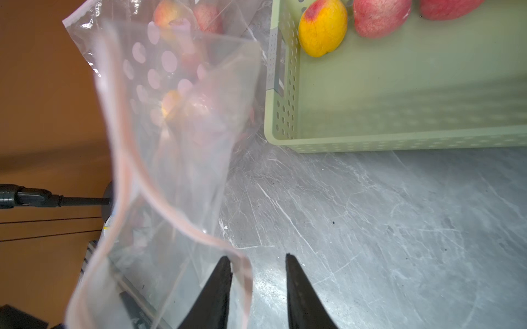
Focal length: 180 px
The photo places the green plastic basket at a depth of 198 mm.
